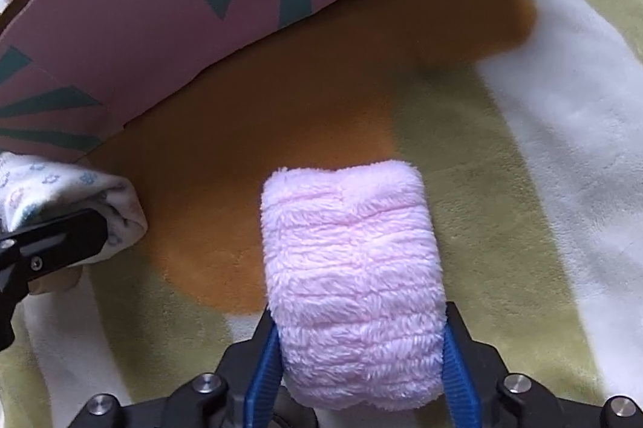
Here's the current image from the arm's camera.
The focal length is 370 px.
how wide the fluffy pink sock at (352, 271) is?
5.0 cm
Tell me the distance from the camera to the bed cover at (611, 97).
11.4 cm
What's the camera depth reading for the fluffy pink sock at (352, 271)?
10.2 cm
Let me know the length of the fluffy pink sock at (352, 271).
7.3 cm
